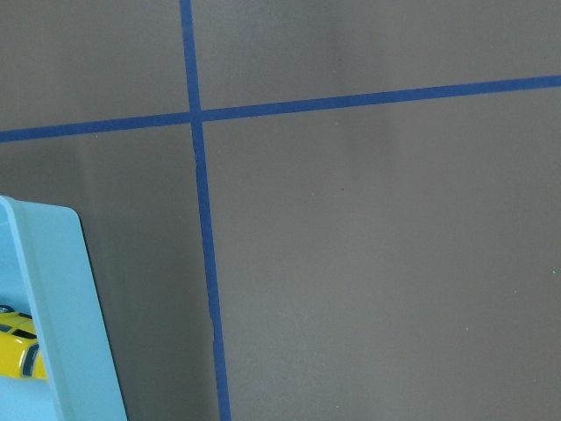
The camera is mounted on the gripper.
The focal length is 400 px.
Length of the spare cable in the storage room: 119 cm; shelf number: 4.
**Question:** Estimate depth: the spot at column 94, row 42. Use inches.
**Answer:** 14.2 inches

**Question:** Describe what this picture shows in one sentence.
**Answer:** A light blue bin holding a yellow toy car sits at the left edge of a grey surface marked with crossing blue lines.

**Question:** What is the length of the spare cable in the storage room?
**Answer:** The spare cable is 119 cm long.

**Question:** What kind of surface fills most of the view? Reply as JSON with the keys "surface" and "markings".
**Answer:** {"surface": "flat grey surface", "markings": "blue lines that cross"}

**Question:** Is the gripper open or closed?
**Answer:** The gripper can't be seen in this picture, so there is no way to tell.

